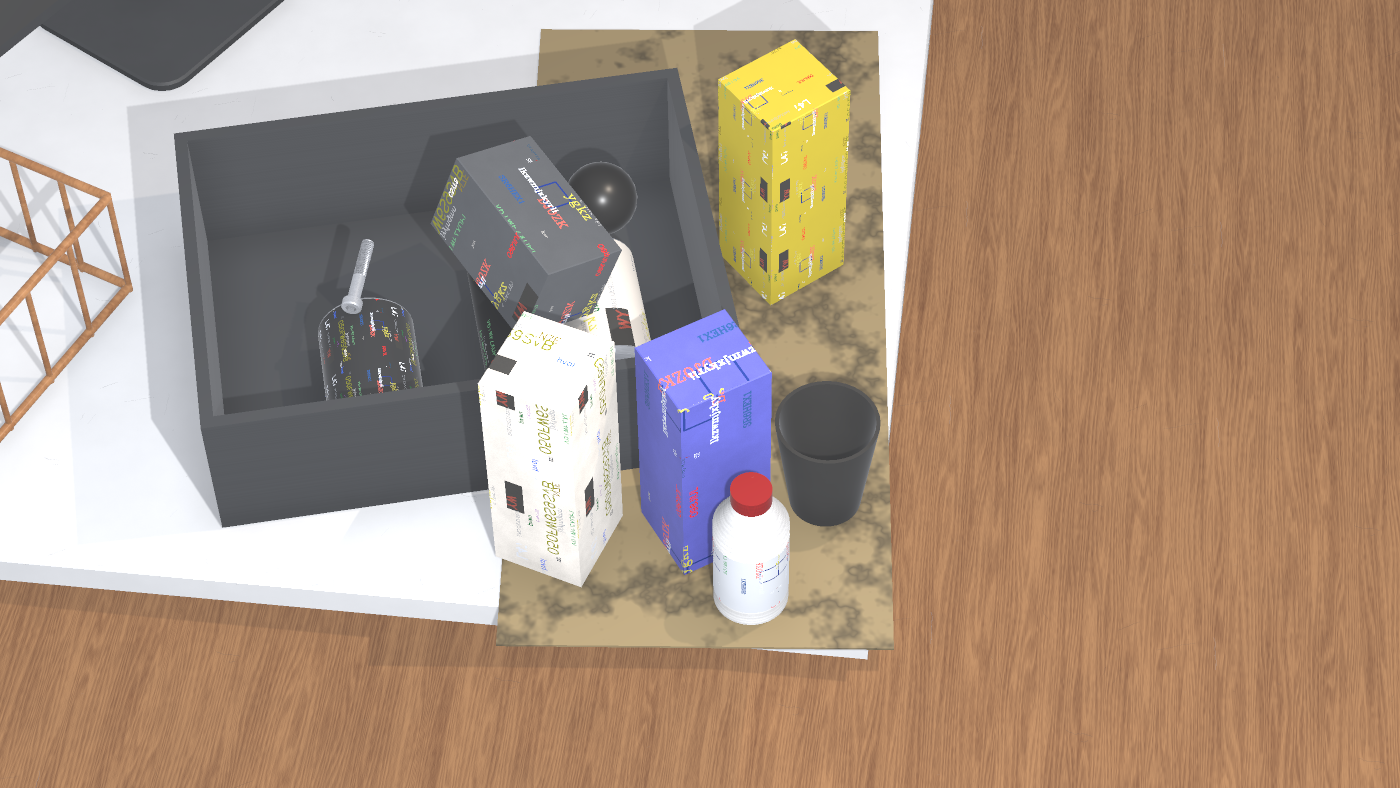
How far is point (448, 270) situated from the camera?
2463 mm

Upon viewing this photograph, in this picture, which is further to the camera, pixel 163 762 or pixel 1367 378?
pixel 1367 378

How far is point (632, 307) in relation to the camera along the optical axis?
2.360 meters

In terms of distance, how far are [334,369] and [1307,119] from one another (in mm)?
1715

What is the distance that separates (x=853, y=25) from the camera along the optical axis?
104.05 inches

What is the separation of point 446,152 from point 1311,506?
1.254 metres

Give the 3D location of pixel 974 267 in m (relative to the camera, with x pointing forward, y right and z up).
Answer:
(3.530, 0.316, 0.146)

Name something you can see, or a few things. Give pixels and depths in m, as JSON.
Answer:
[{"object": "ball", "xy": [606, 193], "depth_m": 2.354}]

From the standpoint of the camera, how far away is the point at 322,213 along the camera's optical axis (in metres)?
2.485

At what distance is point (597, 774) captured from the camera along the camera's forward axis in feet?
10.183

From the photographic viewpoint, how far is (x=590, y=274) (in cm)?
228.7

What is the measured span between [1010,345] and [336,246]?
3.839 feet

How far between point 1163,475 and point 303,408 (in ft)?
4.488

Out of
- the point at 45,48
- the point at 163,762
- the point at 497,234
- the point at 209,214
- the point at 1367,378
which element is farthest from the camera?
the point at 1367,378

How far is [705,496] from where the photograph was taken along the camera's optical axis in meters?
2.214

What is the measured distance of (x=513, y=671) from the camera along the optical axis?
318.4 centimetres

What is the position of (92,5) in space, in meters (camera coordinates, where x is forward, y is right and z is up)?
(2.654, -0.526, 0.336)

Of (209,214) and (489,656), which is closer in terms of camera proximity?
(209,214)
